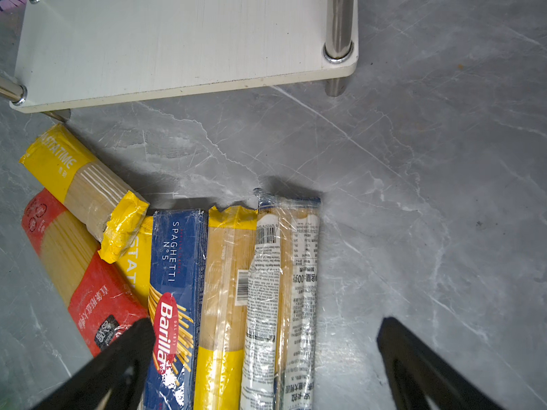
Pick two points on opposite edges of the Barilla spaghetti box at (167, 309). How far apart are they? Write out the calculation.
Real span ≈ 6.6 cm
Edges: (148, 308), (200, 311)
Span in pixels = √((200 - 148)² + (311 - 308)²) = 52 px
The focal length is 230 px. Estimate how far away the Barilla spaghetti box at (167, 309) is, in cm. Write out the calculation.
Distance = focal length · real span / span in pixels = 230 · 6.6 / 52 = 29.2 cm
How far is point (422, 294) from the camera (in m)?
0.251
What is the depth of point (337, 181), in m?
0.286
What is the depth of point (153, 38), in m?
0.299
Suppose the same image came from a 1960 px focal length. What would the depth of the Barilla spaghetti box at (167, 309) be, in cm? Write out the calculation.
Distance = focal length · real span / span in pixels = 1960 · 6.6 / 52 = 248.8 cm
